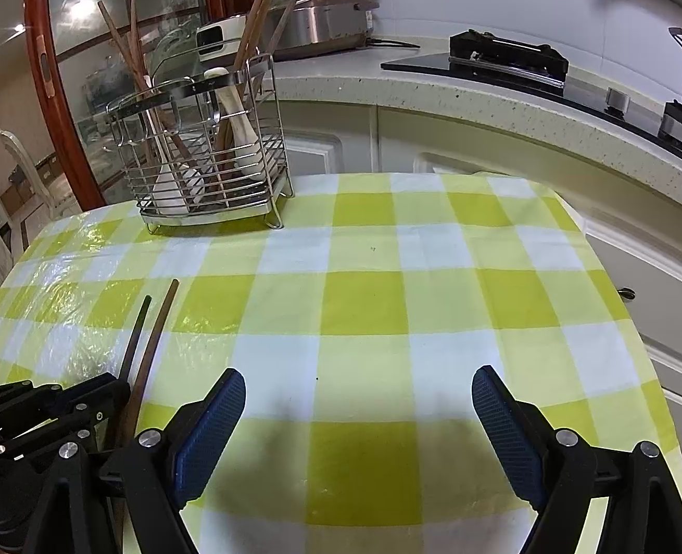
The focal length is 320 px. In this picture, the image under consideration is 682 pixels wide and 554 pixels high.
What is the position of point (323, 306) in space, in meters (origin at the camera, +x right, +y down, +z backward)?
(-0.012, 0.020, -0.218)

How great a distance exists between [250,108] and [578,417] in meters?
0.306

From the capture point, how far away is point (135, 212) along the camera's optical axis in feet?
1.162

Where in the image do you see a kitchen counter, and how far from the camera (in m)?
(514,100), 0.268 m

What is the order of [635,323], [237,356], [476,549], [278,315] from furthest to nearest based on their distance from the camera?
[635,323]
[278,315]
[237,356]
[476,549]

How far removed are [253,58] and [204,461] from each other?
248 millimetres

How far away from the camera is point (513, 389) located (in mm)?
159

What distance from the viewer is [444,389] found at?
0.545 feet

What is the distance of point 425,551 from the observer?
0.344ft

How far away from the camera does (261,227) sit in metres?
0.290

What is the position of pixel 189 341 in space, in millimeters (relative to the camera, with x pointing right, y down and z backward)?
(-107, 44, -205)

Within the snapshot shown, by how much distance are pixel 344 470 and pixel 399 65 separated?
469 millimetres

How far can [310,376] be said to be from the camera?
0.593 ft

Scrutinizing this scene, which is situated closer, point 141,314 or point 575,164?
point 141,314

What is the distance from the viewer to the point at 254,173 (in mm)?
248

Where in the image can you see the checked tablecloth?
(363, 303)

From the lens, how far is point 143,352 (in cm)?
20.0

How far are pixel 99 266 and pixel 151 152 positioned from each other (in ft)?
0.468

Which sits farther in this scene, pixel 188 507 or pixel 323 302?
pixel 323 302
